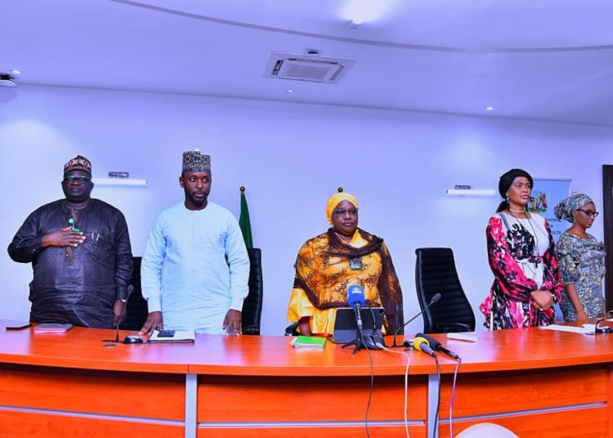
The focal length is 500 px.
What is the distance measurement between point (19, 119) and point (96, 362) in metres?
3.67

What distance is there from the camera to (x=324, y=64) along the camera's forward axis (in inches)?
156

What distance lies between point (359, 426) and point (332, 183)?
3.55 m

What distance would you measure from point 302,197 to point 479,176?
2.04 metres

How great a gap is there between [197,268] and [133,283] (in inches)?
42.5

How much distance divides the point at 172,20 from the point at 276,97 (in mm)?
1828

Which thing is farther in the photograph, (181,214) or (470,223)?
(470,223)

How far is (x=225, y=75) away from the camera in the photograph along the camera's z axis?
14.0ft

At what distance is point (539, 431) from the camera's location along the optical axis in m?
1.98

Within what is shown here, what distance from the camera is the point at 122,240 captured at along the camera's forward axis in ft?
9.26

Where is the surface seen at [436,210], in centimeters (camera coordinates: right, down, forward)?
(140, -9, 545)

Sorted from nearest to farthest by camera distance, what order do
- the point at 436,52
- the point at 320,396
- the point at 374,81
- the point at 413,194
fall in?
the point at 320,396, the point at 436,52, the point at 374,81, the point at 413,194

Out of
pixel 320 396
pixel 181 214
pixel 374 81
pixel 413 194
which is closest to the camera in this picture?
pixel 320 396

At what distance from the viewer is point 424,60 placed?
12.7 feet

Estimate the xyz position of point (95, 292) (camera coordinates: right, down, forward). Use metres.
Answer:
(-1.12, 0.39, 2.67)

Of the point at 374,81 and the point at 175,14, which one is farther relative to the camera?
the point at 374,81

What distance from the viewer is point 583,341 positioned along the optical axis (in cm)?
228

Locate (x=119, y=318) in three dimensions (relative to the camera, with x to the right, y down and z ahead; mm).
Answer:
(-943, 502, 2539)

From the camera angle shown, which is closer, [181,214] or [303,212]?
[181,214]

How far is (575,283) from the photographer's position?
12.6 ft

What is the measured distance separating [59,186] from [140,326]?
193 cm

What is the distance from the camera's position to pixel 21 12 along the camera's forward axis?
3092 mm

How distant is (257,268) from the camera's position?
3.34 m
